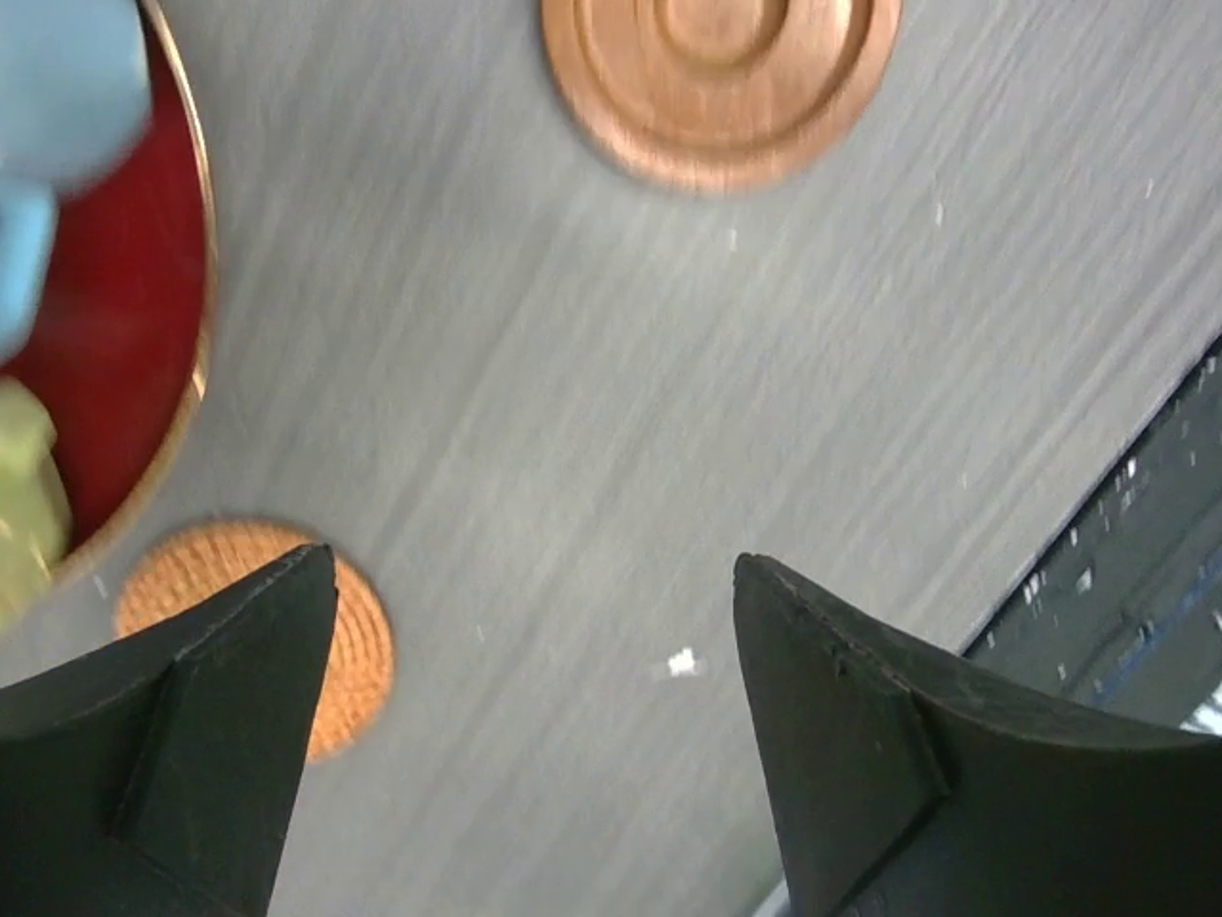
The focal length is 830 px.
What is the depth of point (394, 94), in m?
0.261
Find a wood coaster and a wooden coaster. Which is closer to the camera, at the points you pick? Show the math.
Wood coaster: at (716, 86), depth ≈ 25.7 cm
Wooden coaster: at (216, 553), depth ≈ 30.9 cm
Depths: 25.7 < 30.9
Closer: wood coaster
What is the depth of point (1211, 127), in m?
0.274
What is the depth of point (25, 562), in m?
0.252
